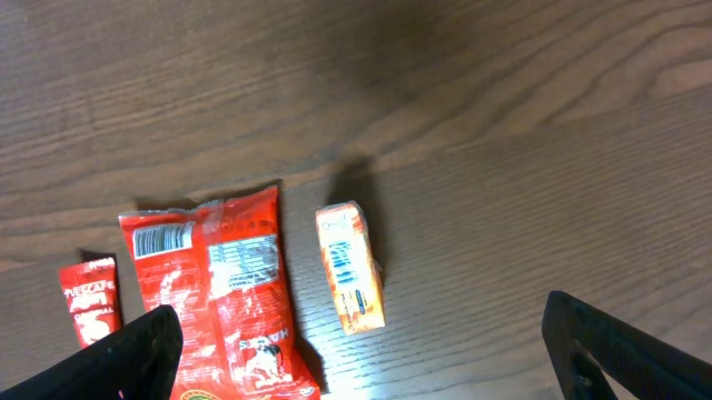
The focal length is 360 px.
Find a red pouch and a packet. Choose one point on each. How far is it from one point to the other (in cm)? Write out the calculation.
Red pouch: pixel (87, 279), depth: about 25.8 cm
Packet: pixel (347, 259), depth: about 20.8 cm
Offset across the image: about 19.0 cm
Depth offset = 25.8 - 20.8 = 5.0 cm
Distance = sqrt(offset across the image^2 + depth offset^2) = sqrt(19.0^2 + 5.0^2) = 19.6 cm
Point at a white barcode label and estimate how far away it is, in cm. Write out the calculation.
Pixel: (159, 239)
Edges: (133, 244), (190, 234)
Size in the image = sqrt((190 - 133)^2 + (244 - 234)^2) = 58 px
Actual size: about 4.0 cm
Depth = focal length * actual size / size in the image = 360 * 4.0 / 58 = 24.8 cm
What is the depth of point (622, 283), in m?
0.254
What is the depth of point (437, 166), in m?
0.258
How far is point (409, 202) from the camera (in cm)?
25.8
